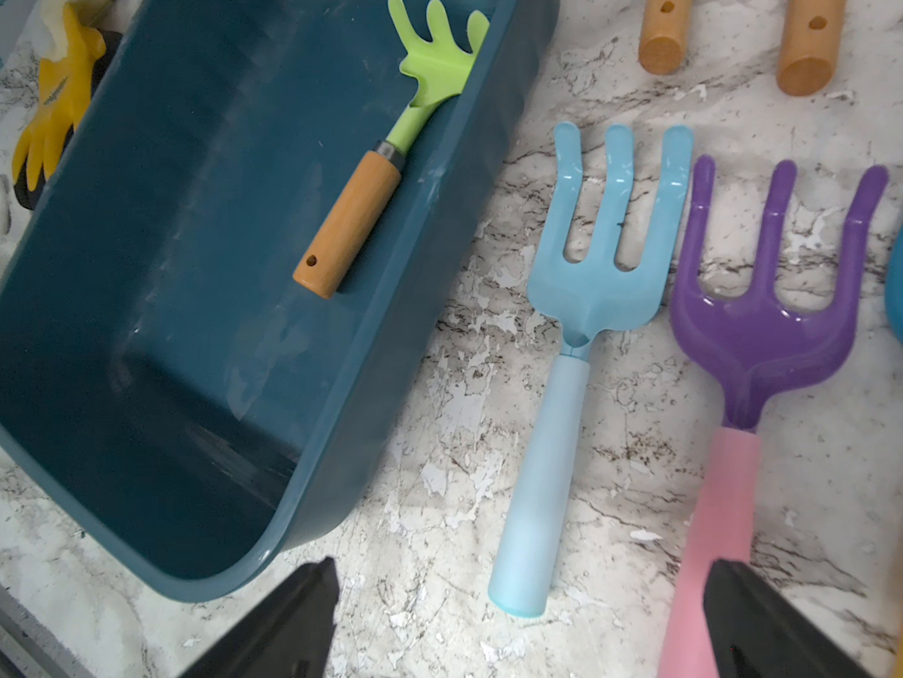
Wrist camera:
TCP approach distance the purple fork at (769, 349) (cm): 9.6
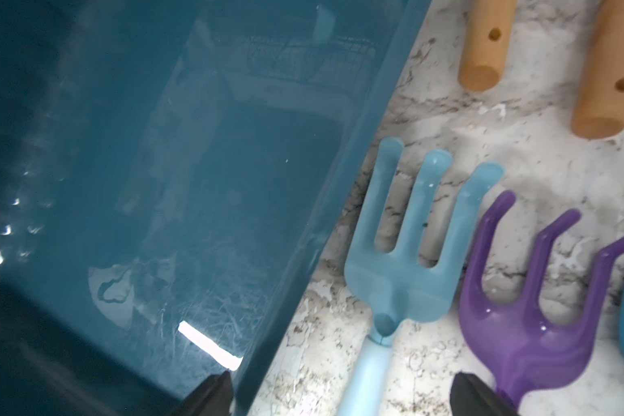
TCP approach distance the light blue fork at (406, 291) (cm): 6.5
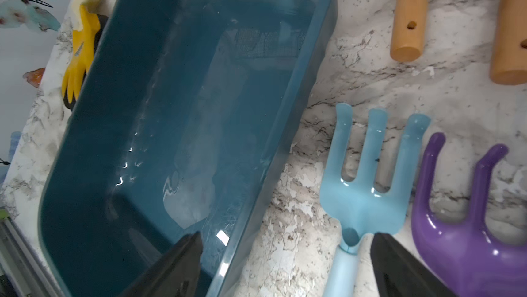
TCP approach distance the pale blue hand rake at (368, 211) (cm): 5.4
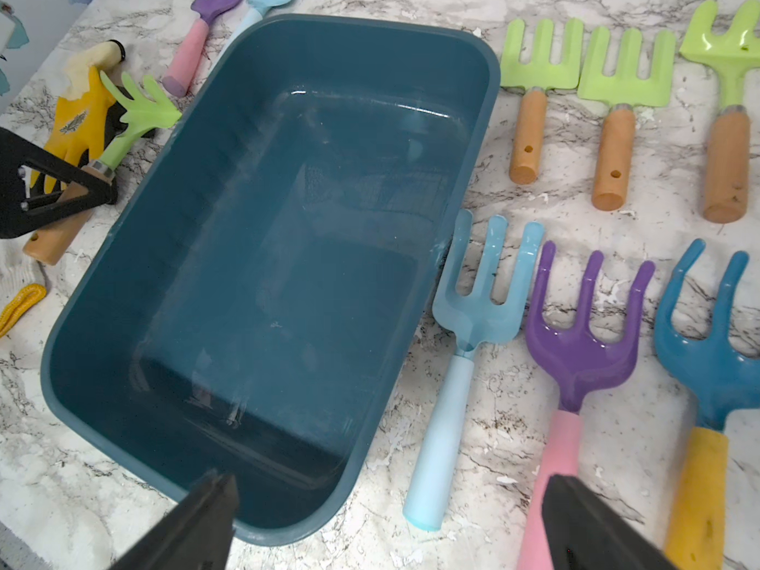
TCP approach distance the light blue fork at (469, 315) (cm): 17.3
